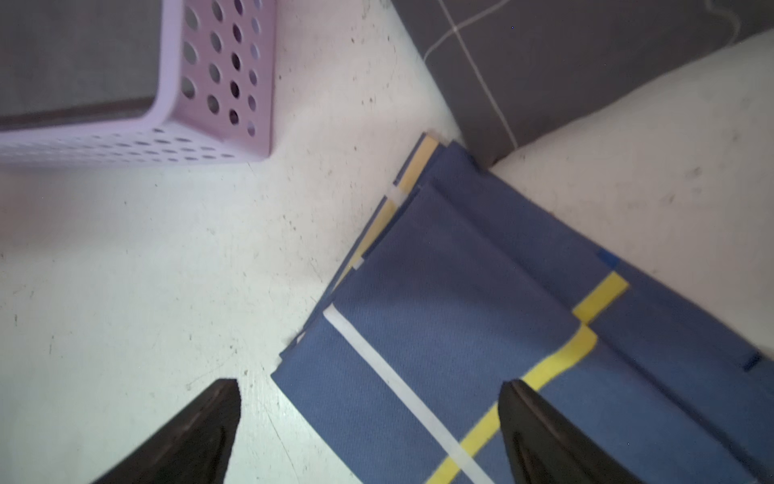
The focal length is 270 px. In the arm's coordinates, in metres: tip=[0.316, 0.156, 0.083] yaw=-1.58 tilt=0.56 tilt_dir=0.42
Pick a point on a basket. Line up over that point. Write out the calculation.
Basket: pixel (202, 119)
Going straight down, the gripper lands at: (407, 339)
Error right in the image ≈ -0.091 m
Error up in the image ≈ 0.107 m
Image right, in the arm's axes = (cos(yaw), sin(yaw)) = (cos(-1.58), sin(-1.58)) = (-0.009, -1.000)
Image up, in the arm's axes = (-sin(yaw), cos(yaw)) = (1.000, -0.009)
Move = error right · image right + error up · image up = -0.091 · (-0.009, -1.000) + 0.107 · (1.000, -0.009) = (0.108, 0.090) m
Goal = tip + move = (0.316, 0.156) + (0.108, 0.090) = (0.424, 0.246) m
Length of the move = √(0.108² + 0.090²) = 0.141 m
Lined up before the move (within 0.02 m)? 0.141 ≥ 0.02, so no
